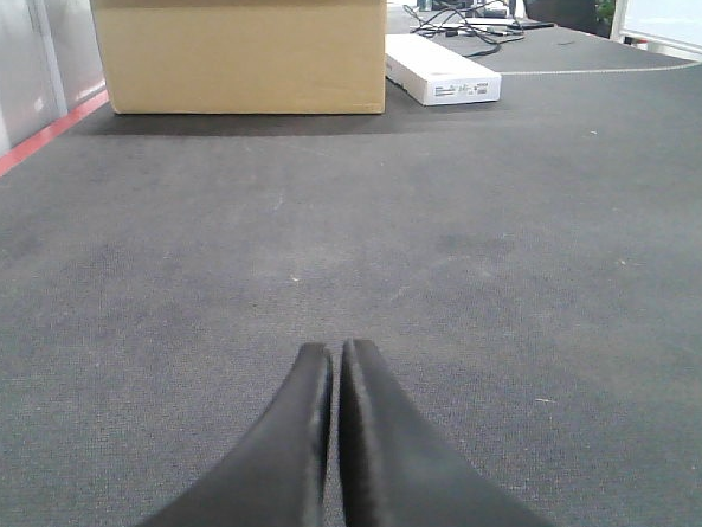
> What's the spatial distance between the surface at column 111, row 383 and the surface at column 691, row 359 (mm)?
369 millimeters
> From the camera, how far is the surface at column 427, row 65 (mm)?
1088 millimeters
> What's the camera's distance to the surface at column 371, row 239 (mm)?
544 millimeters
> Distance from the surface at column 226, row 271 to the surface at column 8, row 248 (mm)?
214 millimeters
